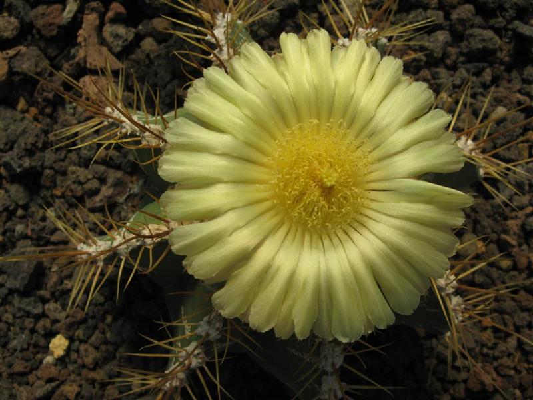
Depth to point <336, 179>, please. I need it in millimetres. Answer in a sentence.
Point <336, 179> sits about 208 millimetres away.
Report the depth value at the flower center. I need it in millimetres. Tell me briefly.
Close to 208 millimetres.
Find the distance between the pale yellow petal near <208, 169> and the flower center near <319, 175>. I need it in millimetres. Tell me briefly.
31 millimetres
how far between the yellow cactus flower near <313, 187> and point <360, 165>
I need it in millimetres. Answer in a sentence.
They're about 15 millimetres apart.
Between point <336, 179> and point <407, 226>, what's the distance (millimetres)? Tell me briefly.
approx 22 millimetres
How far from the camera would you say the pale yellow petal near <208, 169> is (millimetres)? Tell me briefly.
About 194 millimetres.
